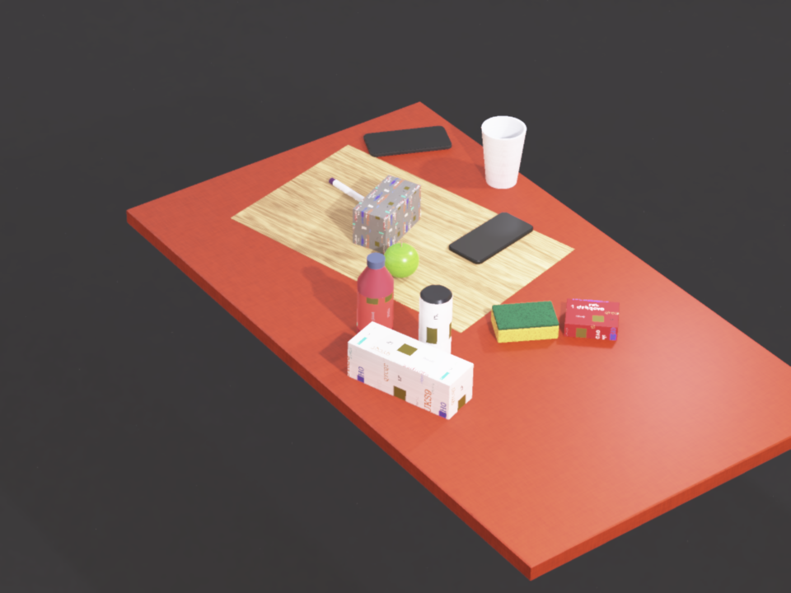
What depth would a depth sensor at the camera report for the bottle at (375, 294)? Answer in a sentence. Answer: It's roughly 3.89 metres from the lens.
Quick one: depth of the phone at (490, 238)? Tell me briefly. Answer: Approximately 4.19 metres.
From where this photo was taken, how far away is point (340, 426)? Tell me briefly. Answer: Approximately 5.21 metres.
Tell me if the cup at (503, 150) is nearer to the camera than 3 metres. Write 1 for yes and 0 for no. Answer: 0
